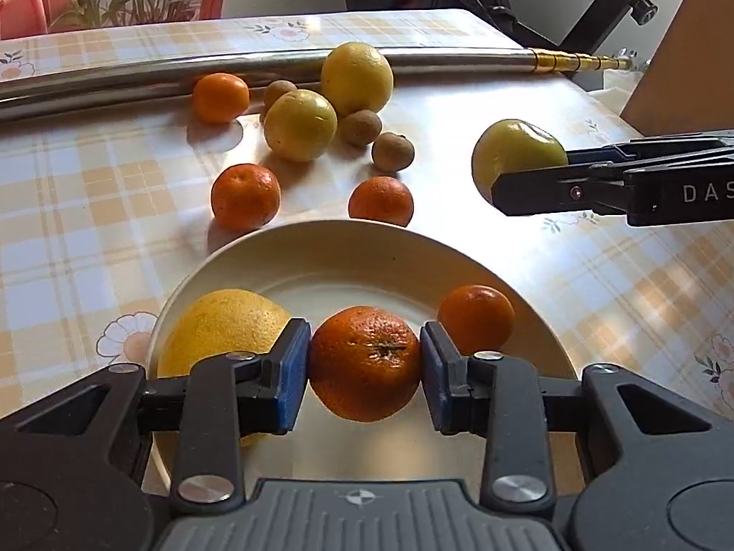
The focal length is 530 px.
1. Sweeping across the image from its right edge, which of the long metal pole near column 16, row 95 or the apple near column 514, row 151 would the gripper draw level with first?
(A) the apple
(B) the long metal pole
(A) the apple
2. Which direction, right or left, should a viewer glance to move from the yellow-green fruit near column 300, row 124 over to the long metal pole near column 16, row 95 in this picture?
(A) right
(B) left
(B) left
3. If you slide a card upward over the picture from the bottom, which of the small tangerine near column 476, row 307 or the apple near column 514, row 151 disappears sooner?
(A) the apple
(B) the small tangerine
(B) the small tangerine
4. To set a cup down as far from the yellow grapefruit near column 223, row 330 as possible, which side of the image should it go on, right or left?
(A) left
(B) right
(B) right
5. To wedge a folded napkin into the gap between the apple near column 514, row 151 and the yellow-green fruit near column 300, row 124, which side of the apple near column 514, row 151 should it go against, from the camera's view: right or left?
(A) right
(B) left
(B) left
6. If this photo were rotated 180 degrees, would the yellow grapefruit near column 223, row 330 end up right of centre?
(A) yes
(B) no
(A) yes
